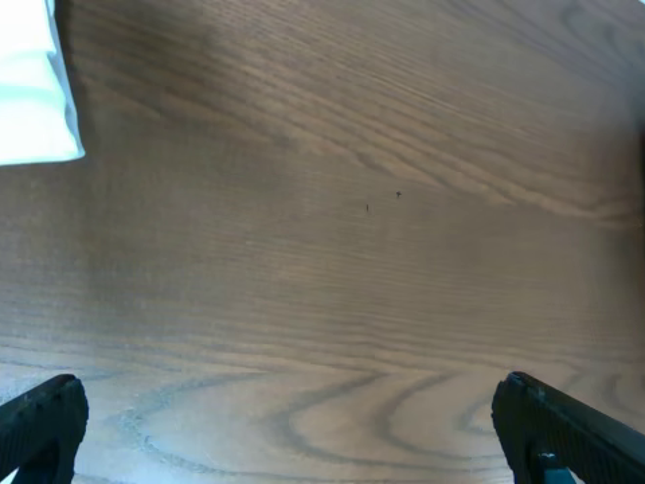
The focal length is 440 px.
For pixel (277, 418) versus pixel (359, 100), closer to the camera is pixel (277, 418).
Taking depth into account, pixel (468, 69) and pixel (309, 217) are 26 centimetres apart.
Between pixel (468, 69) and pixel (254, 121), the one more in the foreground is pixel (254, 121).
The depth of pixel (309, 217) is 36 centimetres.
